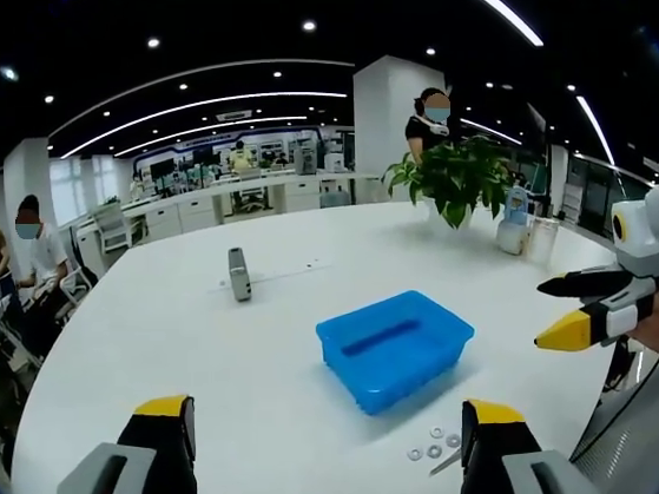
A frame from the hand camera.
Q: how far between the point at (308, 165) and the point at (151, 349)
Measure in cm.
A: 308.9 cm
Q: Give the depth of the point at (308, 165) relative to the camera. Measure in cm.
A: 313.4 cm
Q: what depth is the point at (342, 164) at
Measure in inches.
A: 136.1 in
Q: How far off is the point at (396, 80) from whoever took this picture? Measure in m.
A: 2.463 m
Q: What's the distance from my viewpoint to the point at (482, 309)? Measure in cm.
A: 37.7 cm
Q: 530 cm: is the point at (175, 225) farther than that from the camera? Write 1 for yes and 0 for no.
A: 0
